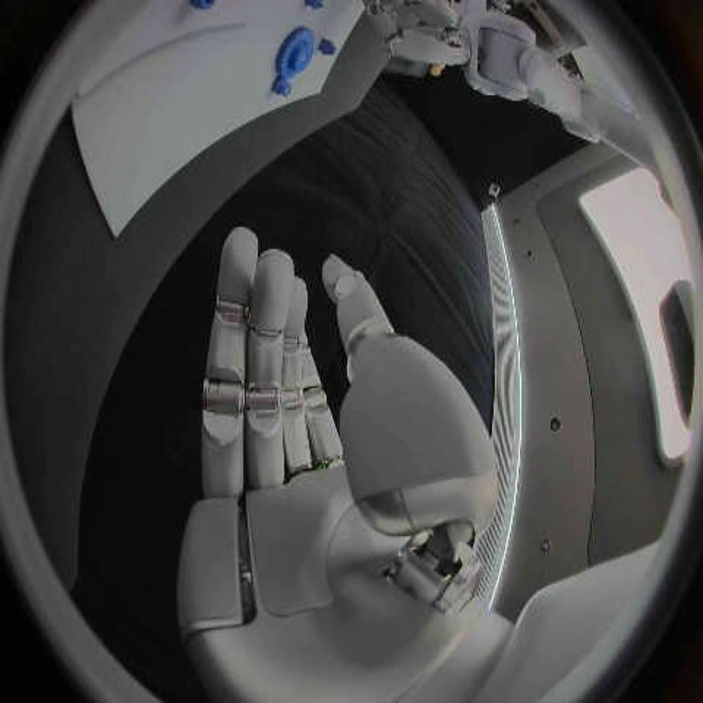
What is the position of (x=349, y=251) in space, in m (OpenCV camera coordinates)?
(0.013, -0.313, 0.734)

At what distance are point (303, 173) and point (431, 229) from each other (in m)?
0.842

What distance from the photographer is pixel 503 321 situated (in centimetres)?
132.2

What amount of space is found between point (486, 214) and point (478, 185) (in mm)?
366

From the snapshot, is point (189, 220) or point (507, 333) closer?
point (189, 220)

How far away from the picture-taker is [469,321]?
3.703 ft

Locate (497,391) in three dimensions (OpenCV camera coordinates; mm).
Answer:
(1026, 223, 1092)

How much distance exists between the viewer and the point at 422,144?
148.0 cm

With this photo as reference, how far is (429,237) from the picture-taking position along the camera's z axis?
107.3 centimetres

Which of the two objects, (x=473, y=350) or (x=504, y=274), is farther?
(x=504, y=274)

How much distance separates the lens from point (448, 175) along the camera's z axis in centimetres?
163.4

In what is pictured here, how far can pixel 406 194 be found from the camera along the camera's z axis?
1.054 meters

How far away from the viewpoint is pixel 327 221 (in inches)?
27.72

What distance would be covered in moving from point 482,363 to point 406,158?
131.9cm

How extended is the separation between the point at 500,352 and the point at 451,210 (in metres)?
1.032

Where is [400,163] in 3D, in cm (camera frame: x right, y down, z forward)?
(38.5, -106.1, 112.2)

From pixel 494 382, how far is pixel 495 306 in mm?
606

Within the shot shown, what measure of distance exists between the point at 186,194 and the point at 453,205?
1949 millimetres

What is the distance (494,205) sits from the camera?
1.959 meters

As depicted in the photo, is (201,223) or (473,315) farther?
(473,315)

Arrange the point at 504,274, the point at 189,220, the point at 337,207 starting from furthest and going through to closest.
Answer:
the point at 504,274
the point at 337,207
the point at 189,220

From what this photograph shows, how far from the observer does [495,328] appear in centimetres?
133.2

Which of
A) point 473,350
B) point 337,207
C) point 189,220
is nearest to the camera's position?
point 189,220
